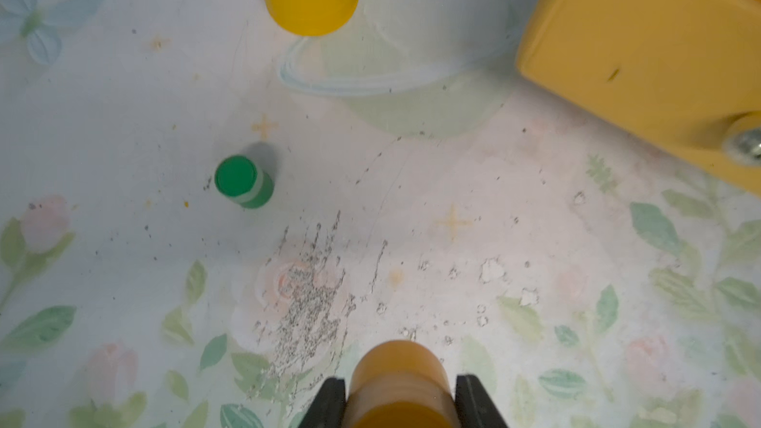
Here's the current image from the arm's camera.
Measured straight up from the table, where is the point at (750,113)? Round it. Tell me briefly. The point at (750,113) is 14 cm above the table.
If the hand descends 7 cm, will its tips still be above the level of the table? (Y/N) Y.
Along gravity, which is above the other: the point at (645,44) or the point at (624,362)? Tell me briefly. The one that's higher is the point at (645,44).
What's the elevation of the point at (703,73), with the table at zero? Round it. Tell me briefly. The point at (703,73) is 15 cm above the table.
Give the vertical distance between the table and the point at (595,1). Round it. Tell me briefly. Relative to the table, the height of the point at (595,1) is 16 cm.
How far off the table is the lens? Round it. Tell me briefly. The lens's height over the table is 27 cm.
